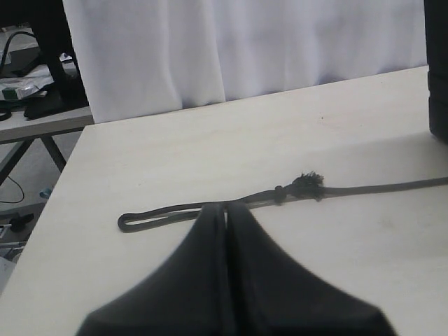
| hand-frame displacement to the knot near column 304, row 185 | Right 101 mm, then down 117 mm, then forward 287 mm. |
